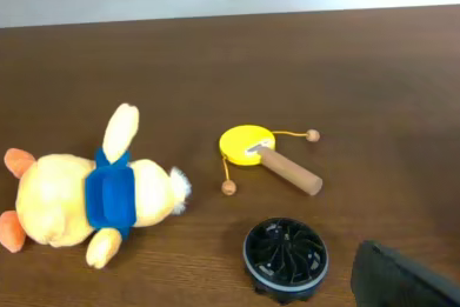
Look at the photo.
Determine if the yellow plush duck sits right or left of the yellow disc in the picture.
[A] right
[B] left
[B]
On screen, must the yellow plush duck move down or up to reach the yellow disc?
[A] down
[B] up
[B]
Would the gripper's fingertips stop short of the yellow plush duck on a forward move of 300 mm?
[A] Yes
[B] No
[B]
